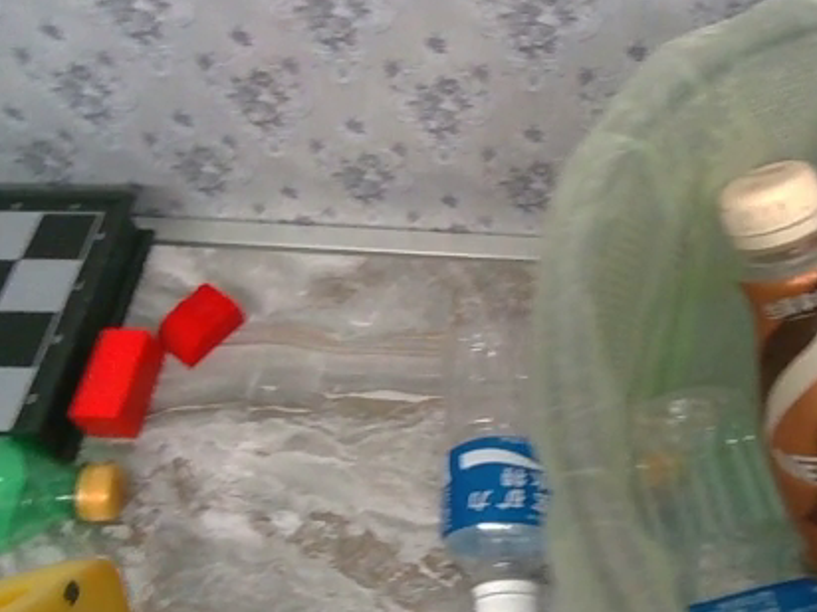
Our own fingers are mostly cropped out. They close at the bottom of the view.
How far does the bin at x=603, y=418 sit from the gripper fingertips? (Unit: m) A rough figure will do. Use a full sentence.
The bin at x=603, y=418 lies roughly 0.06 m from the fingertips.
